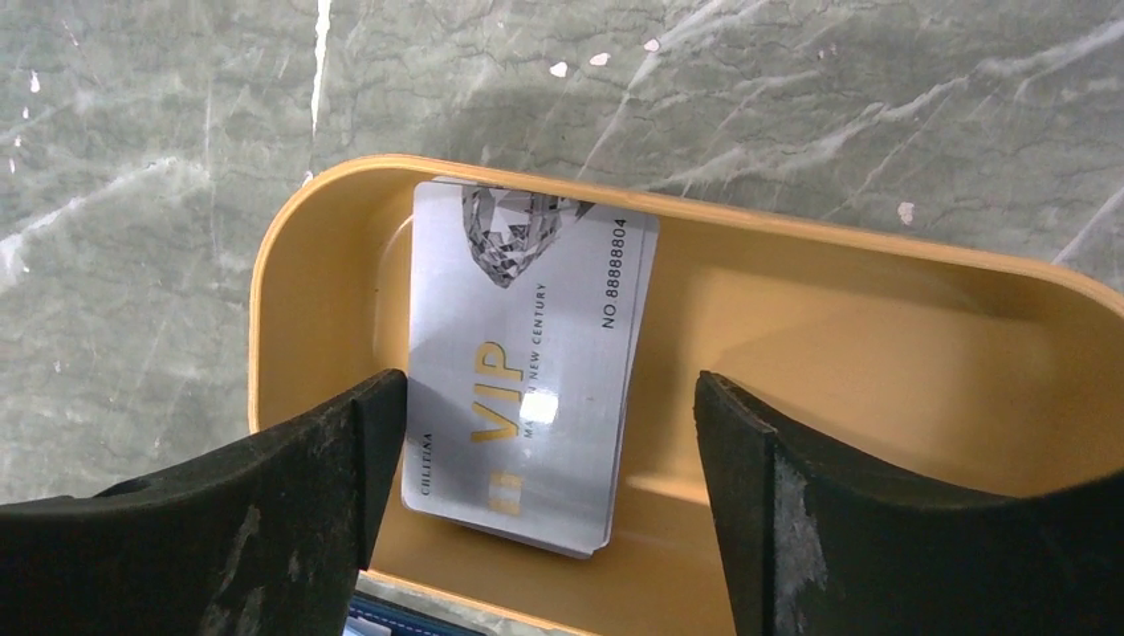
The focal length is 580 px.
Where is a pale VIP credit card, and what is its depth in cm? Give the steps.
Location: (532, 261)
Opposite edges: (410, 351), (626, 386)
Size in the image = sqrt((626 - 410)^2 + (386 - 351)^2) = 219 px
Real size ≈ 5.3 cm
Distance from the camera = focal length * real size / size in the image = 580 * 5.3 / 219 = 14.0 cm
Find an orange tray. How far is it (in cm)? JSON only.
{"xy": [939, 350], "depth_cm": 14.1}
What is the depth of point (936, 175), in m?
0.136
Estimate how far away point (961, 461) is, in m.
0.145
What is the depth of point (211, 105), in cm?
17.2
